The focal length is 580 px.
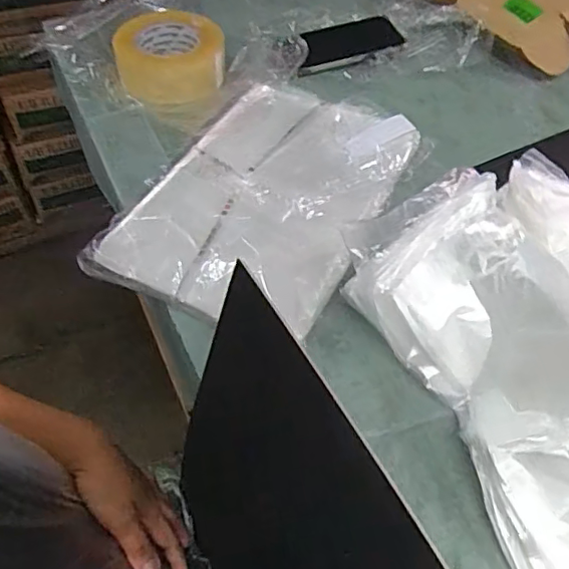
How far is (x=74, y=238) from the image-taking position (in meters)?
1.735

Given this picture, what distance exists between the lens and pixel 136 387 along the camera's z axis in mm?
1686

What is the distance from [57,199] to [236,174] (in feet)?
3.802

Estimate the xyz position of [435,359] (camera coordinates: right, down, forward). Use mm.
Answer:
(127, 63, 485)

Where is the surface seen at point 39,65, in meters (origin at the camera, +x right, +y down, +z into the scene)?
(-0.550, -0.492, 1.283)

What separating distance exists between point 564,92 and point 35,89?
3.719ft

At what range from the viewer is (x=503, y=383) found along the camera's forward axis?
464mm

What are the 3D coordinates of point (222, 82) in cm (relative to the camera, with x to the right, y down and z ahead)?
(-8.0, -25.9, 72.8)

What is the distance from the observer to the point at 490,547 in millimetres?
428

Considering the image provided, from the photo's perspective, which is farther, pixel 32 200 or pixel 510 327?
pixel 32 200

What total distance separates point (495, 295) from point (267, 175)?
0.286 meters

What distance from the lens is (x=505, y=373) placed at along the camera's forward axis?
46.3 centimetres

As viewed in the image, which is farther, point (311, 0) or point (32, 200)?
point (32, 200)

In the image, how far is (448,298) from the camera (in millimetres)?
473

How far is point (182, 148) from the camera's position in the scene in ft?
2.206

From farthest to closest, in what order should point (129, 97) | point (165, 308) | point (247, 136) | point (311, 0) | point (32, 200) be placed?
1. point (32, 200)
2. point (311, 0)
3. point (129, 97)
4. point (247, 136)
5. point (165, 308)

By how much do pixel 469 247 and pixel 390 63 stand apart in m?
0.417

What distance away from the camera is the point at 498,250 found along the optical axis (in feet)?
1.507

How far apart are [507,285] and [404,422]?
0.142 metres

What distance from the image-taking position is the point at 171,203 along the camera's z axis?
1.993 feet

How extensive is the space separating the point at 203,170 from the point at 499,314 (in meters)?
0.356

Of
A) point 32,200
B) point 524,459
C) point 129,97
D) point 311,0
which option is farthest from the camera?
point 32,200

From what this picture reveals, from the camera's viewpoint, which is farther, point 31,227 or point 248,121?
point 31,227
